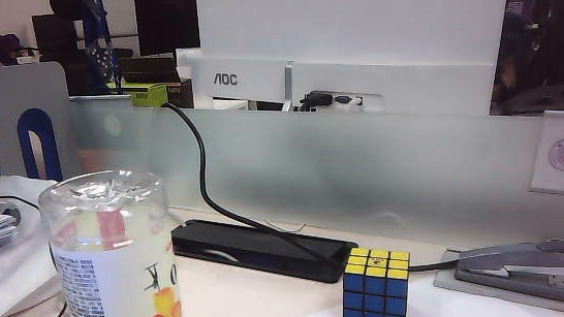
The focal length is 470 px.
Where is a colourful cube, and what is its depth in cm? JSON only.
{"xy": [375, 283], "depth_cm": 42.9}
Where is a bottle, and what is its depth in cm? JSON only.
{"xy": [106, 223], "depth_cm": 23.3}
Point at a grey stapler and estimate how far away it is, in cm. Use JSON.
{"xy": [524, 267], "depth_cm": 48.3}
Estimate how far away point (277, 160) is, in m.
0.672
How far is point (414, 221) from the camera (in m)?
0.616
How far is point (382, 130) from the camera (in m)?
0.591
